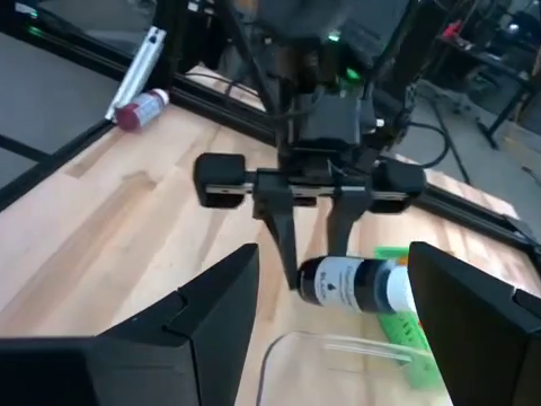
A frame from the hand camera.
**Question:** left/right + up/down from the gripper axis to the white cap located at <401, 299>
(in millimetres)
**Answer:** Right: 48 mm, down: 83 mm.

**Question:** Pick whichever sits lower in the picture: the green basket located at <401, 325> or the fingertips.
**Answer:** The green basket located at <401, 325>.

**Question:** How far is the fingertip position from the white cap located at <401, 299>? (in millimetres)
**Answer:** 137 mm.

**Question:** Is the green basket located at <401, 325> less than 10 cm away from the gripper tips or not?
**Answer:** No.

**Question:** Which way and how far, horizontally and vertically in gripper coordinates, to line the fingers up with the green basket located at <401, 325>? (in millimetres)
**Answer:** Right: 87 mm, down: 201 mm.

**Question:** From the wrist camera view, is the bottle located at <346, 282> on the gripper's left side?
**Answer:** No.

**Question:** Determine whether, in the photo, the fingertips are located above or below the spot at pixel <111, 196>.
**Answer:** Below.

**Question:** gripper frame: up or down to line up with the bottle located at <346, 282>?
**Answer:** Down.

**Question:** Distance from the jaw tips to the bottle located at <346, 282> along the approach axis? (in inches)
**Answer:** 4.6 in.

